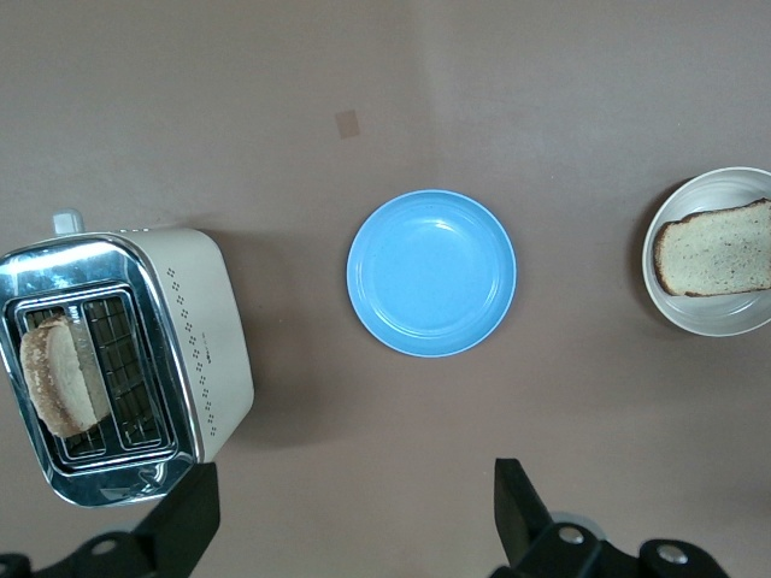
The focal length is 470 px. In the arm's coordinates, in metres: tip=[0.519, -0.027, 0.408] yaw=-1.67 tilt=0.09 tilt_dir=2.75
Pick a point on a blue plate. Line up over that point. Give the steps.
Blue plate: at (431, 264)
Spot straight below the gripper: (389, 285)
Offset right in the picture ~ 0.052 m
Offset up in the picture ~ 0.024 m
Picture right, in the arm's axes = (cos(yaw), sin(yaw)) = (cos(-1.67), sin(-1.67)) = (-0.099, -0.995)
Picture up, in the arm's axes = (-sin(yaw), cos(yaw)) = (0.995, -0.099)
Move = offset right * picture right + offset up * picture up = 0.052 * (-0.099, -0.995) + 0.024 * (0.995, -0.099) = (0.019, -0.054) m
Goal = tip + move = (0.519, -0.027) + (0.019, -0.054) = (0.538, -0.081) m
Distance to move = sqrt(0.019**2 + (-0.054)**2) = 0.057 m
Already lined up (within 0.02 m)? 0.057 >= 0.02, so no
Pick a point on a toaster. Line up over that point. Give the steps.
Toaster: at (146, 295)
Spot straight below the gripper: (389, 285)
Offset right in the picture ~ -0.203 m
Offset up in the picture ~ 0.023 m, after correcting for the viewing angle (in raw pixels, the point is below the landing spot)
Picture right, in the arm's axes = (cos(yaw), sin(yaw)) = (cos(-1.67), sin(-1.67)) = (-0.099, -0.995)
Picture up, in the arm's axes = (-sin(yaw), cos(yaw)) = (0.995, -0.099)
Move = offset right * picture right + offset up * picture up = -0.203 * (-0.099, -0.995) + 0.023 * (0.995, -0.099) = (0.043, 0.200) m
Goal = tip + move = (0.519, -0.027) + (0.043, 0.200) = (0.562, 0.173) m
Distance to move = sqrt(0.043**2 + 0.200**2) = 0.205 m
Already lined up (within 0.02 m)? 0.205 >= 0.02, so no
